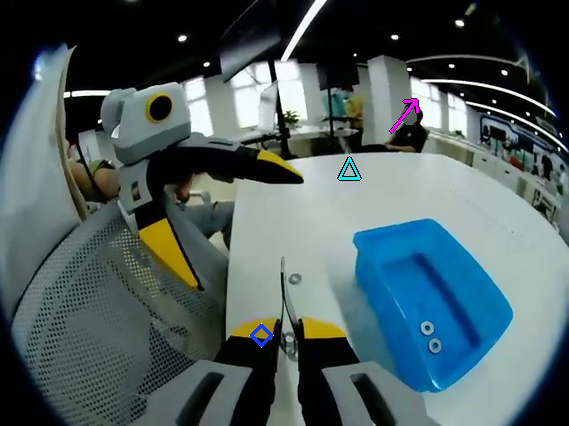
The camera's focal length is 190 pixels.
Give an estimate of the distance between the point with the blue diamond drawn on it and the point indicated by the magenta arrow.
566.2 centimeters
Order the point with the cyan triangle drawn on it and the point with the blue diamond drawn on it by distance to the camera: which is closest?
the point with the blue diamond drawn on it
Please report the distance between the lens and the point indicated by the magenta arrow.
313.9 centimeters
